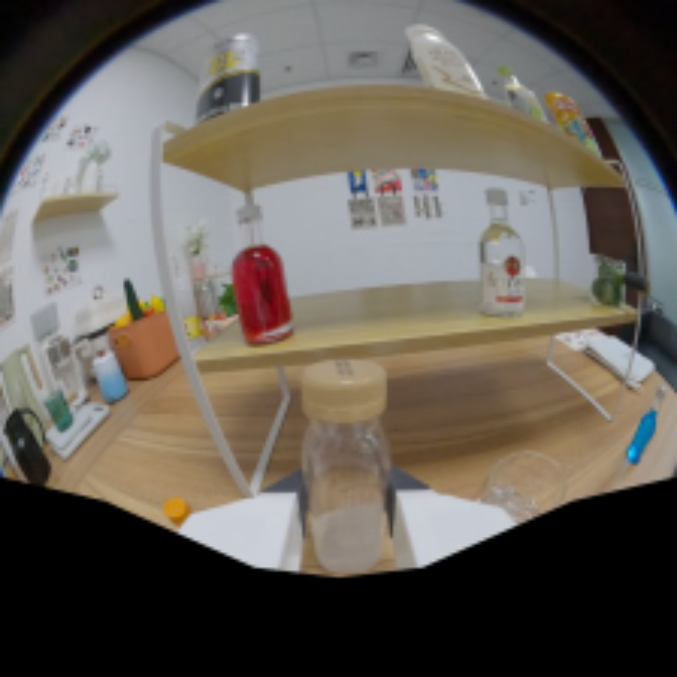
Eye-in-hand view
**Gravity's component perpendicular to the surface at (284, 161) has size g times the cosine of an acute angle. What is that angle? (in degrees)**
About 0°.

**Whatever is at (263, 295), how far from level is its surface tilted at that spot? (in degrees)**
About 89°.

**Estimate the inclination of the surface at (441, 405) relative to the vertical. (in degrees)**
About 90°.

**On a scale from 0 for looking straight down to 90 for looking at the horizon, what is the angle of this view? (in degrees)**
About 70°.

